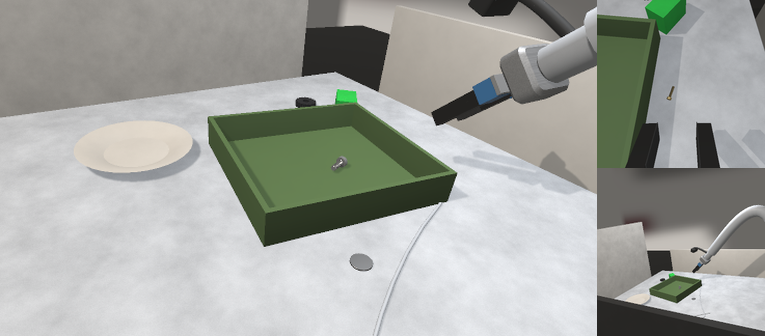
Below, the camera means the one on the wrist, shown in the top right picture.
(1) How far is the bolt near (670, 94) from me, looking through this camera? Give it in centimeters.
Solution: 22.4 cm
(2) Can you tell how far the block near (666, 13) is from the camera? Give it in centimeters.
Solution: 23.2 cm
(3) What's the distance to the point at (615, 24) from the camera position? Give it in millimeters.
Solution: 233 mm
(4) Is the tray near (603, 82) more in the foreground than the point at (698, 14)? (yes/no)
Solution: yes
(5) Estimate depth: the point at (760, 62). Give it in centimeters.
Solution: 24.3 cm
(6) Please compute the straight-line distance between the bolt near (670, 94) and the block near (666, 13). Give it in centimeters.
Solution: 12.5 cm
